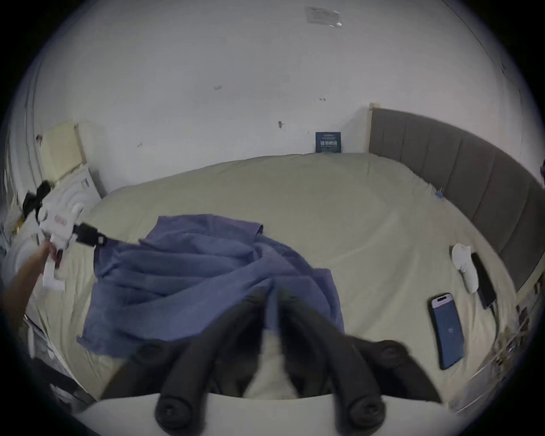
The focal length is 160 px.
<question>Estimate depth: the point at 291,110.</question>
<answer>~0.819 metres</answer>
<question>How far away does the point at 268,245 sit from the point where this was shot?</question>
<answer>~0.313 metres</answer>
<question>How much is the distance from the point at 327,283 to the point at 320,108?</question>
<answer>~0.989 metres</answer>
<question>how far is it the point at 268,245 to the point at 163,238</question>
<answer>~0.264 metres</answer>
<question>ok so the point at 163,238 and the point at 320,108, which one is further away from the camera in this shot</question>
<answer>the point at 320,108</answer>
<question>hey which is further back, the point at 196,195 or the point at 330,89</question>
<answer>the point at 330,89</answer>
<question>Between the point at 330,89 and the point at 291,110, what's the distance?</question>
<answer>~0.293 metres</answer>
